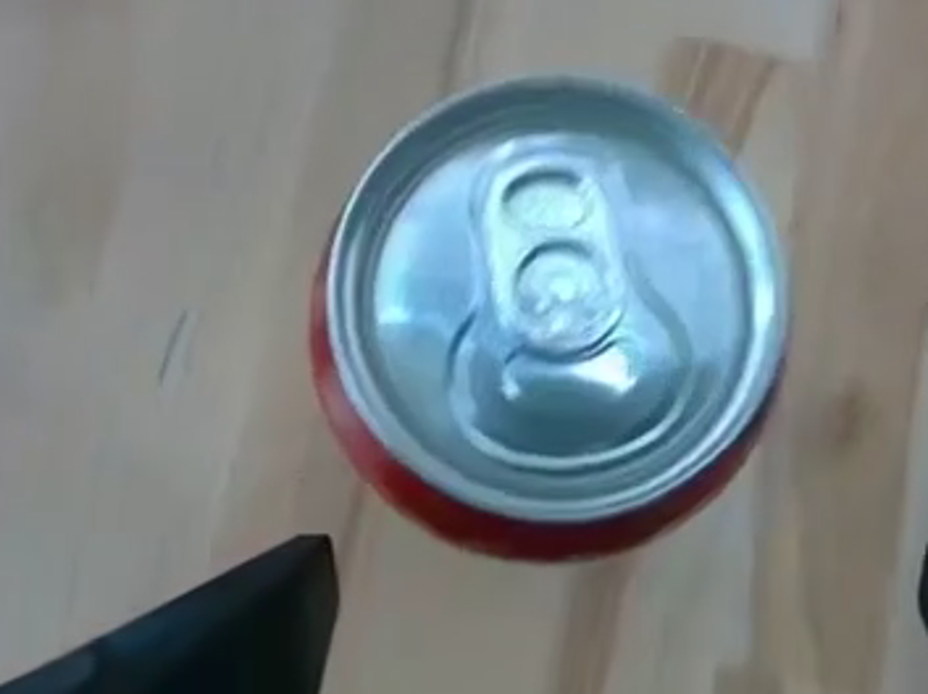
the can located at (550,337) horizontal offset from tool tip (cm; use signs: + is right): -1.1
